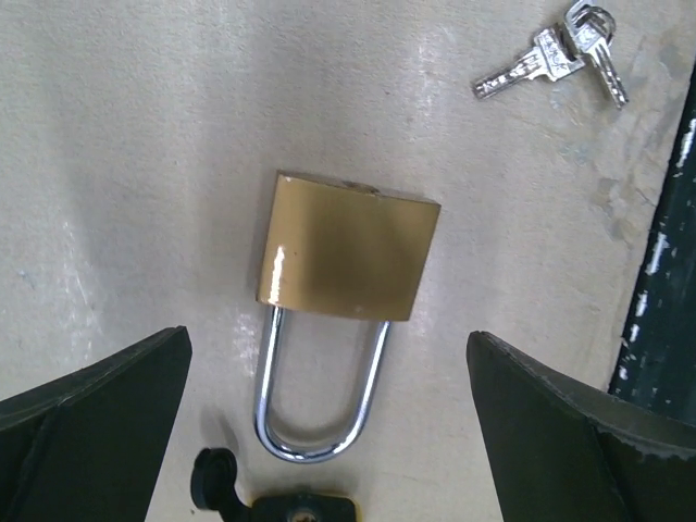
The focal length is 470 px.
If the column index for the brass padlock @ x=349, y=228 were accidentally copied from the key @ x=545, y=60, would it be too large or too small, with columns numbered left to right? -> Too large.
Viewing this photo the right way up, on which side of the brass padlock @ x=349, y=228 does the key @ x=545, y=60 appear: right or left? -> Right.
